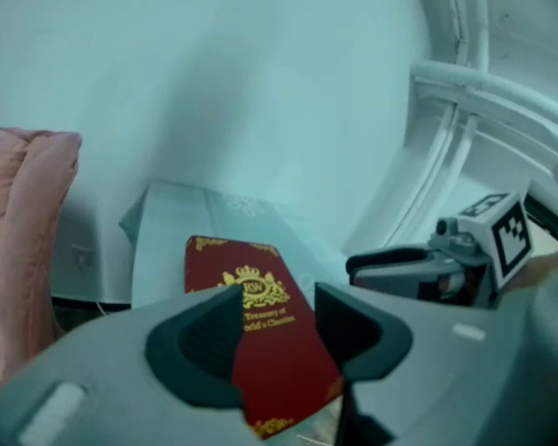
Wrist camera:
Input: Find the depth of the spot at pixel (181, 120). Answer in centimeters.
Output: 37.1 centimeters
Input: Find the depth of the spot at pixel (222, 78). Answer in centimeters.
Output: 35.7 centimeters
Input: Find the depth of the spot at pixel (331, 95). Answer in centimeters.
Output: 57.7 centimeters
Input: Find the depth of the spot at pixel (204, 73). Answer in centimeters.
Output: 32.4 centimeters
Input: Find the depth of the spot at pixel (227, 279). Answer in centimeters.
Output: 23.0 centimeters
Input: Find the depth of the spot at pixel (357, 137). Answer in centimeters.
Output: 82.1 centimeters
